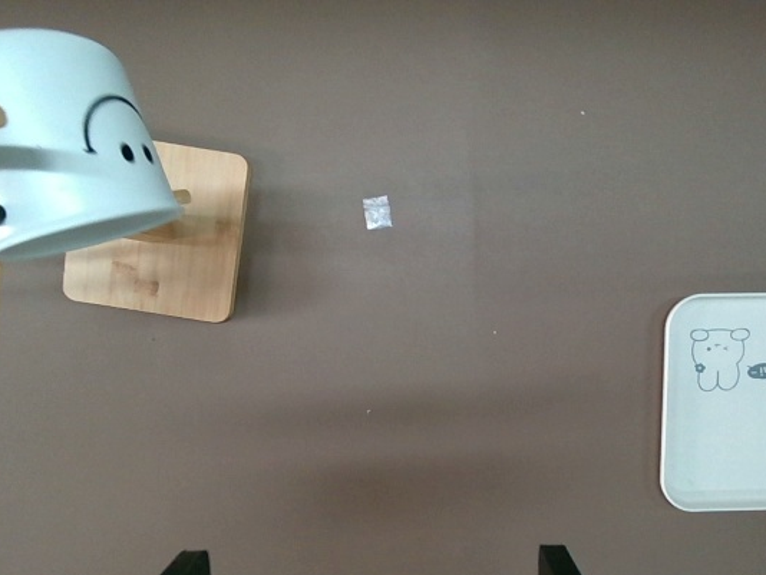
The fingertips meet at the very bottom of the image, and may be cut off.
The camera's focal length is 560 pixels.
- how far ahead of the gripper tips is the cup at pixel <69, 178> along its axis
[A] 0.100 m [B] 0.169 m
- [A]
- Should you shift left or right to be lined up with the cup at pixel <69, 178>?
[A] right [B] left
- [B]
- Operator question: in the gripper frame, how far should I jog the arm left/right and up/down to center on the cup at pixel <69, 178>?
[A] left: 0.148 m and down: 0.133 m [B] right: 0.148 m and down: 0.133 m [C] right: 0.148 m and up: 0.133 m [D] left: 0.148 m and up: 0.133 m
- [D]
